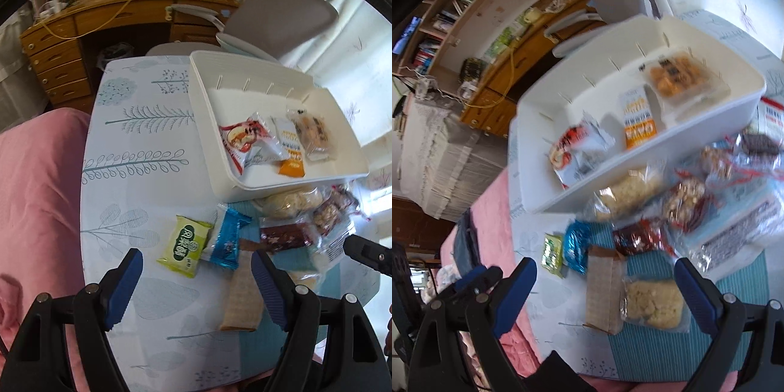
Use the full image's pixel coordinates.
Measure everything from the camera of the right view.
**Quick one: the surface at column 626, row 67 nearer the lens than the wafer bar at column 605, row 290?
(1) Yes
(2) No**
(2) No

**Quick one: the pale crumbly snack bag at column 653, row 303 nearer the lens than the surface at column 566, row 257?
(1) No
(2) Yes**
(2) Yes

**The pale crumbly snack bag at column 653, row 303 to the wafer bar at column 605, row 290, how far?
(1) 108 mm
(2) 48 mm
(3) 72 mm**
(3) 72 mm

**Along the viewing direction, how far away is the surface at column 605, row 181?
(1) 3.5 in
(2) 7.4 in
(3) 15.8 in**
(2) 7.4 in

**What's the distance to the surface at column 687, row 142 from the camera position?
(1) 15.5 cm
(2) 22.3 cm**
(1) 15.5 cm

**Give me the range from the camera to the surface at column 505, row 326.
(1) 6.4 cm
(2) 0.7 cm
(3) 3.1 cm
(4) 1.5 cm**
(1) 6.4 cm

